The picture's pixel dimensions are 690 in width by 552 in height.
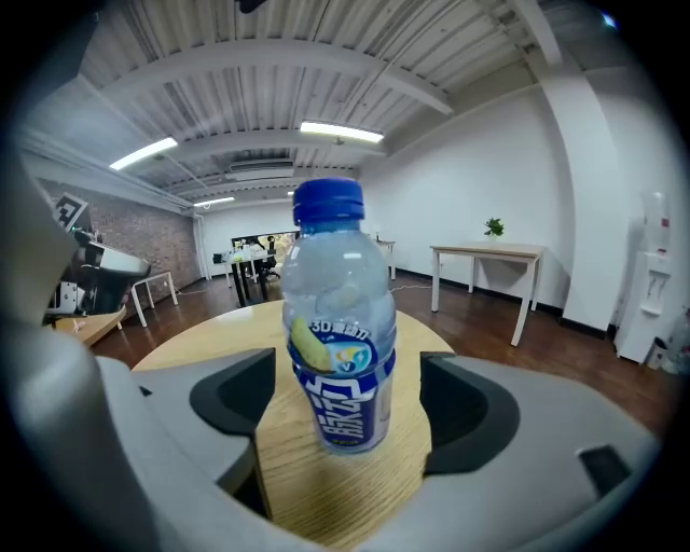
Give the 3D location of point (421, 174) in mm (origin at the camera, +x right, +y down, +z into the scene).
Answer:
(1140, -1586, 2198)

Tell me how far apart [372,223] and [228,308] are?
336.8 cm

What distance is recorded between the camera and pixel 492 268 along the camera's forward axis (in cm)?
160.5

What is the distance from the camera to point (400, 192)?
270.6cm

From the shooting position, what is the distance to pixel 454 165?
5.481 ft

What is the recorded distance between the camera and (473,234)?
5.663 feet

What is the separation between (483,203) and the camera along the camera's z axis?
150.0cm

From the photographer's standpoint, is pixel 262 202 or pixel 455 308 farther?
pixel 262 202

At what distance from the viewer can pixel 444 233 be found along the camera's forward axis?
6.960 ft

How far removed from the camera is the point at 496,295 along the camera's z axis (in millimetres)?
1589

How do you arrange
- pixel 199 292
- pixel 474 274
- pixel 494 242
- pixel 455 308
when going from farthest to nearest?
pixel 199 292 → pixel 474 274 → pixel 455 308 → pixel 494 242

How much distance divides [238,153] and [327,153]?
175.6 centimetres

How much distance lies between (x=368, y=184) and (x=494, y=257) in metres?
3.365

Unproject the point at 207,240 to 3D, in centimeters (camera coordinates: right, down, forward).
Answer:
(-430.0, -103.9, 401.3)

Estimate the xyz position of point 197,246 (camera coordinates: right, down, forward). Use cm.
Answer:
(-457.4, -87.0, 387.4)

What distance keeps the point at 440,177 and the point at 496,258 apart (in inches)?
65.00

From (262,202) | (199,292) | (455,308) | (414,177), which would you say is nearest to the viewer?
(455,308)

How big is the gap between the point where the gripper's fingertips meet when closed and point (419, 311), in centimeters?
171.8

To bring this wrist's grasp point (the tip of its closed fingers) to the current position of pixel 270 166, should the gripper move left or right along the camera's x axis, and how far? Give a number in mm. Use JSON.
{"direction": "left", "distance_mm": 1496}

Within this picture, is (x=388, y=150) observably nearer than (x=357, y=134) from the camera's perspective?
No

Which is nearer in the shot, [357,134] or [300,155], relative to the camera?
[357,134]

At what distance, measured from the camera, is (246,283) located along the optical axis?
7.690 ft

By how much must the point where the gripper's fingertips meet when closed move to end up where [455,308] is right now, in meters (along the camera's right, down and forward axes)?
(1.150, 0.310, 1.435)

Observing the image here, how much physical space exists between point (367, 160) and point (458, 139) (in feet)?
7.494

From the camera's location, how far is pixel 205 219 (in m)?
3.854

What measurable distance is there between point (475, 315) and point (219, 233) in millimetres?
6106

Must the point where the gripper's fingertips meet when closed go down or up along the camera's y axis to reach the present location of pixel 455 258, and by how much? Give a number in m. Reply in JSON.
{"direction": "up", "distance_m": 0.290}
